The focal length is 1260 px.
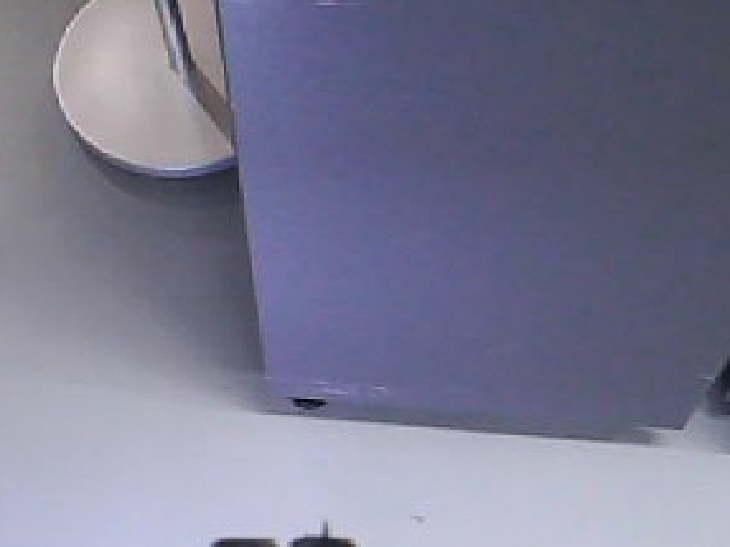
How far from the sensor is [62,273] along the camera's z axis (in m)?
1.244

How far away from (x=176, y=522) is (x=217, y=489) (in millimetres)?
47

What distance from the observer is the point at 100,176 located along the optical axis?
1296mm

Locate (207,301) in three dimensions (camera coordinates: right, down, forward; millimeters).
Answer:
(-155, 28, 1222)

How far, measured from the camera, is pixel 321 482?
1138 millimetres

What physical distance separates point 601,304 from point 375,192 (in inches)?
8.36

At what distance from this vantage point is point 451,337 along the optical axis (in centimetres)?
100.6

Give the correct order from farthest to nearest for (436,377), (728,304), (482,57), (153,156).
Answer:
(153,156)
(436,377)
(728,304)
(482,57)

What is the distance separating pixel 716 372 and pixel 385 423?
1.001ft

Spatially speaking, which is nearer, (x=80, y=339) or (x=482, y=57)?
(x=482, y=57)

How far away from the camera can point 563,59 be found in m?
0.712

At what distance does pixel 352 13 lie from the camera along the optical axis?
2.267 feet

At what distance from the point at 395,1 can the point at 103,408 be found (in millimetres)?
620

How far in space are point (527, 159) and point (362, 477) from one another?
44.6cm

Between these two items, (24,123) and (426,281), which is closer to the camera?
(426,281)

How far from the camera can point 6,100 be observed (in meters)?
1.351

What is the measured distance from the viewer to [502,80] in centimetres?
72.9

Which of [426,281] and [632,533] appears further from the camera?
[632,533]

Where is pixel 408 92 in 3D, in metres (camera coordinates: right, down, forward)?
(0.025, -0.105, 0.744)

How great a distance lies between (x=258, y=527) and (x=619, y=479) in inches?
12.83

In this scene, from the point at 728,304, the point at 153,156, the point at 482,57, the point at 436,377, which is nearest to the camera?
the point at 482,57

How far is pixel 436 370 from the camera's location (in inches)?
41.66

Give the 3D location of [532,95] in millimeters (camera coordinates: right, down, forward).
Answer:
(96, -102, 738)
